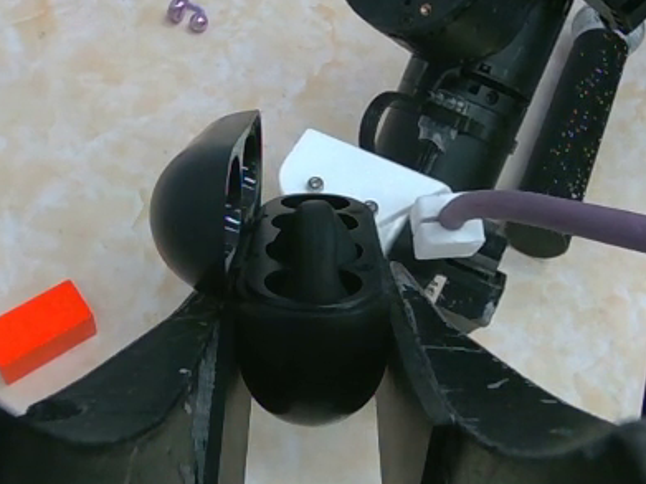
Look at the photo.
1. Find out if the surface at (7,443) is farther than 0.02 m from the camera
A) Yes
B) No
A)
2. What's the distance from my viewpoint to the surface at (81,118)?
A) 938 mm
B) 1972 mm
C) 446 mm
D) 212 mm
C)
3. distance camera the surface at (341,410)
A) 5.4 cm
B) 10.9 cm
B)
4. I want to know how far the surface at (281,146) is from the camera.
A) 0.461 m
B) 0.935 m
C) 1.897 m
A)
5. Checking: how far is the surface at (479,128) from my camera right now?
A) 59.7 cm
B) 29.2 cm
B)
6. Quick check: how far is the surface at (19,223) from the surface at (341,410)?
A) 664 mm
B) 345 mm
B)
